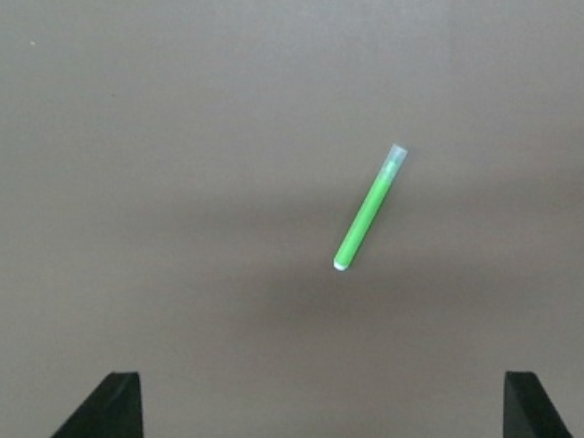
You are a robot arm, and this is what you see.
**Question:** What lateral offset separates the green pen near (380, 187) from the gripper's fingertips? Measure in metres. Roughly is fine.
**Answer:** For the green pen near (380, 187): 0.03 metres to the right.

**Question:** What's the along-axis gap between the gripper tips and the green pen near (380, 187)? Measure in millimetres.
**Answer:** Estimated 413 millimetres.

